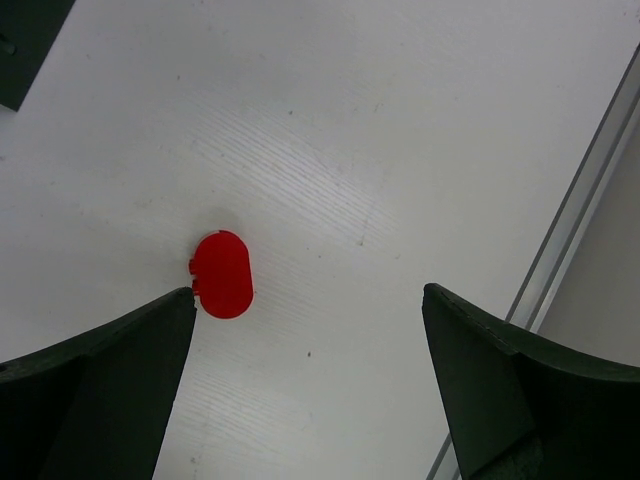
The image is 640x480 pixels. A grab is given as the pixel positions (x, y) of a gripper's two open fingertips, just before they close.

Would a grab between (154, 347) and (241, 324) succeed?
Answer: No

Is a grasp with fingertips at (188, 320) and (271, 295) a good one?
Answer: Yes

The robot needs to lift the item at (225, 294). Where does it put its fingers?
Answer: [[178, 280], [261, 263]]

